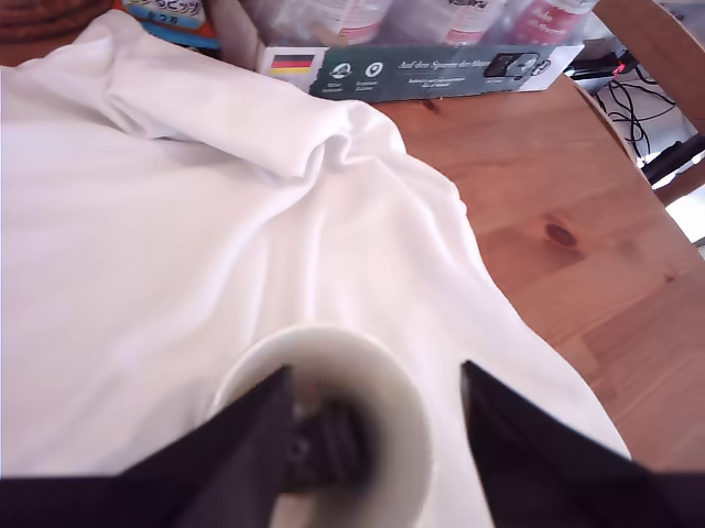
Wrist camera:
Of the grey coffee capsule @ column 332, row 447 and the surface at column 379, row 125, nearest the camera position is the grey coffee capsule @ column 332, row 447.
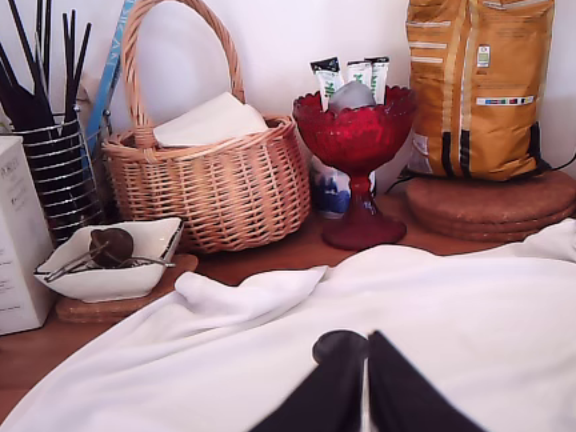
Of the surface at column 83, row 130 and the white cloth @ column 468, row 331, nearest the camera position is the white cloth @ column 468, row 331.
